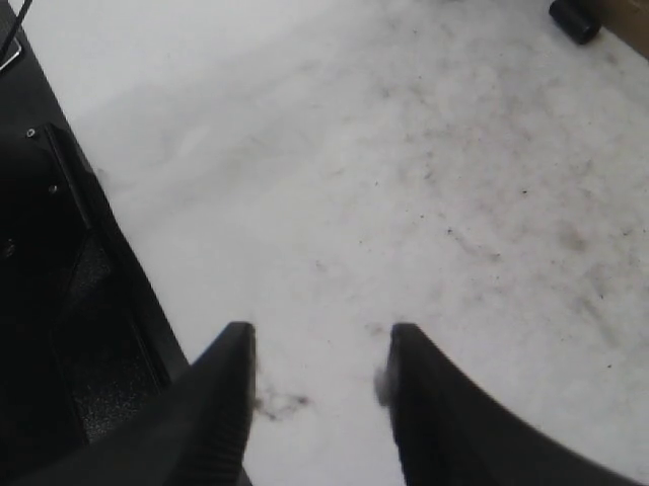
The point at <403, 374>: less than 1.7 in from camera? No
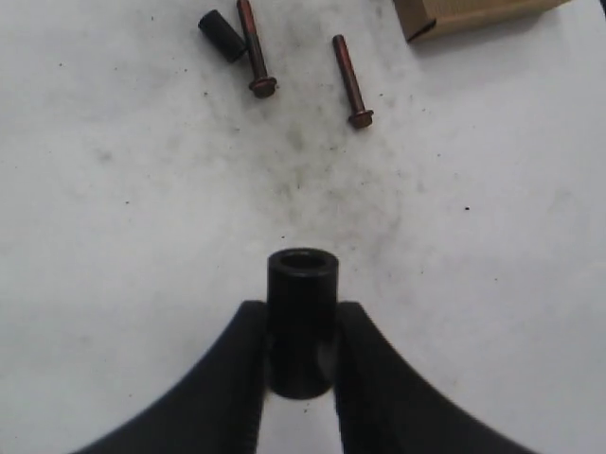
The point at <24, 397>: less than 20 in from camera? Yes
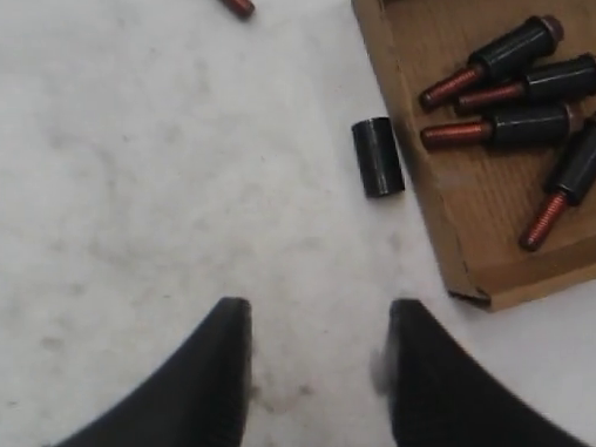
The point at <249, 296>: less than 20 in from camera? Yes
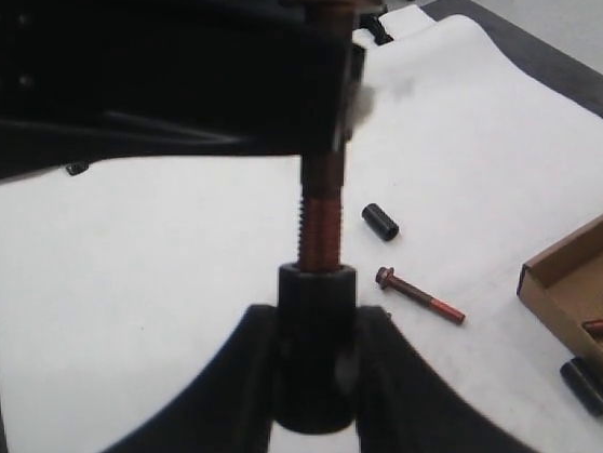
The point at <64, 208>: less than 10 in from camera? No
